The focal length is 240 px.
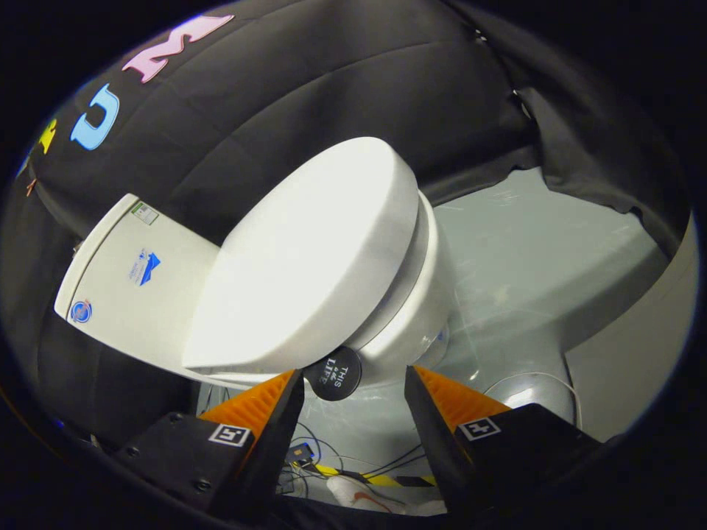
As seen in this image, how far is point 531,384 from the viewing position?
1.089ft

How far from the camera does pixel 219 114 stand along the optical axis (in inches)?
17.62

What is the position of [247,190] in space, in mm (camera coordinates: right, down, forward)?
(-330, -271, 670)

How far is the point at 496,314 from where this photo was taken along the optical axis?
459 mm

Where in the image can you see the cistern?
(125, 287)

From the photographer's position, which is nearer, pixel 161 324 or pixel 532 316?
pixel 161 324

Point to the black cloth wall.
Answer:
[331, 81]

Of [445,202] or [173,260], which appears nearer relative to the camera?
[173,260]

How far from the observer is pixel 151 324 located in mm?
316

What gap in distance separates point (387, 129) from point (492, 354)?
0.69m

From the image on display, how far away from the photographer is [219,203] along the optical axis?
0.69 metres

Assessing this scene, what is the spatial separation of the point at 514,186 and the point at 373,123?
0.48 m

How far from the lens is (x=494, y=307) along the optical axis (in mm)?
470

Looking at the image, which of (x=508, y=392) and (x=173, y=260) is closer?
(x=508, y=392)

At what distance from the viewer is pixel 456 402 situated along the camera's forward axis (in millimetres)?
88

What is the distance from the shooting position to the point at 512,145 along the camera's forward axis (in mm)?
580

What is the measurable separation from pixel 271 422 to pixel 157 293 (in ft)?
1.46

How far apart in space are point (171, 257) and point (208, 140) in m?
0.40

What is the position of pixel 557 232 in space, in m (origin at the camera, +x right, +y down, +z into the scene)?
(0.543, -0.108, 0.465)
